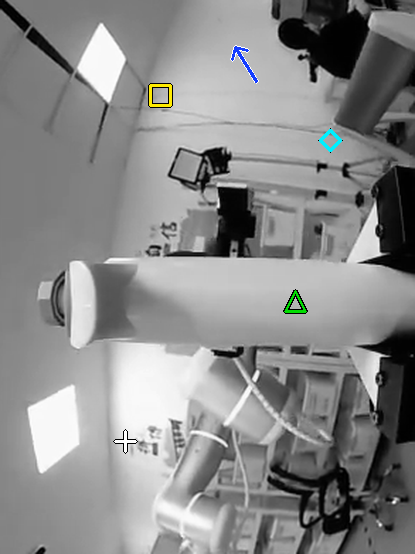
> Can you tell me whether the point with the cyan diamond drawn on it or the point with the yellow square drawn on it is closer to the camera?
point with the cyan diamond drawn on it
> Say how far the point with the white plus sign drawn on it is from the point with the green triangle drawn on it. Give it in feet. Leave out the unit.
11.0
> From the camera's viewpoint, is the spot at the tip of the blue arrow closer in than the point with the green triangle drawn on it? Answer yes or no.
no
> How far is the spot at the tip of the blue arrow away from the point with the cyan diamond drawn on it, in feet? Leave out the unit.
5.4
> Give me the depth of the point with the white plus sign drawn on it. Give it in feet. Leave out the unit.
9.1
